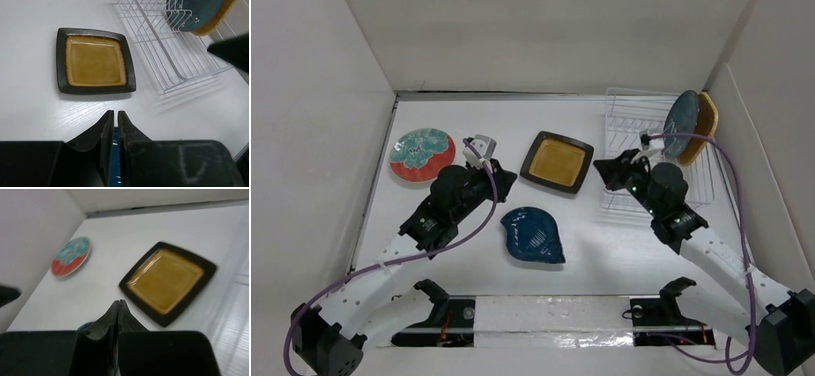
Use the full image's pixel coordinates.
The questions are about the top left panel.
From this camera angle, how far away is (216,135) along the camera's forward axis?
0.477 m

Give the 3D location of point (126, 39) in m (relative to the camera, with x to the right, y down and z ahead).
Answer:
(0.006, -0.159, 0.488)

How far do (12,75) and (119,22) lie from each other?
0.356 metres

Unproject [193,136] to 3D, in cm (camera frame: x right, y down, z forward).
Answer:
(19.1, 11.7, 45.2)

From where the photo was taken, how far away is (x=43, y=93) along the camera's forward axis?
36.7 cm

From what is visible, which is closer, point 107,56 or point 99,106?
point 99,106

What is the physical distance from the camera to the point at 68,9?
1.634 feet

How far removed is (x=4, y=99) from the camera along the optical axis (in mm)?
335

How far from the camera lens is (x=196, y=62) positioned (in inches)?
23.17

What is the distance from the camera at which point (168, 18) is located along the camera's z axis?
1.992 ft

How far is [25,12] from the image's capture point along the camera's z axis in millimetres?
441

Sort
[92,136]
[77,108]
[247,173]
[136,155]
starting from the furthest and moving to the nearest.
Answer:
[247,173] > [77,108] > [92,136] > [136,155]

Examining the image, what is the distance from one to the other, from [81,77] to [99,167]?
0.352 metres

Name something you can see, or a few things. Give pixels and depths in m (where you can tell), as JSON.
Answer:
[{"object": "rack", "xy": [171, 55]}, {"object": "mustard plate", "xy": [95, 60], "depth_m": 0.443}]

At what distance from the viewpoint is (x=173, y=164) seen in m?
0.031

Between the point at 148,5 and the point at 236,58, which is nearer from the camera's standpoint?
the point at 236,58

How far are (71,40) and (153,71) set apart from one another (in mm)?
250

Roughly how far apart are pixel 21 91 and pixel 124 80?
24.3 cm
